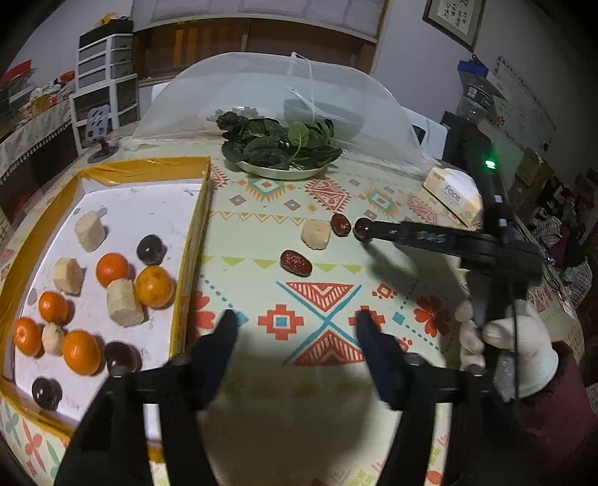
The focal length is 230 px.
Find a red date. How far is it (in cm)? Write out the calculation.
Pixel: (293, 262)
Endpoints: (280, 255), (311, 271)
Apparent size = √((311 − 280)² + (271 − 255)²) = 35 px
Physical size ≈ 3.2 cm
Distance from the camera = focal length × physical size / apparent size = 230 × 3.2 / 35 = 21.0 cm
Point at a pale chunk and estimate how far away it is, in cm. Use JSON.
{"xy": [125, 309], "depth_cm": 13.0}
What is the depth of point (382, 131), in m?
0.439
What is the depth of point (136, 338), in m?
0.140
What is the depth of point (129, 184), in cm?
25.7
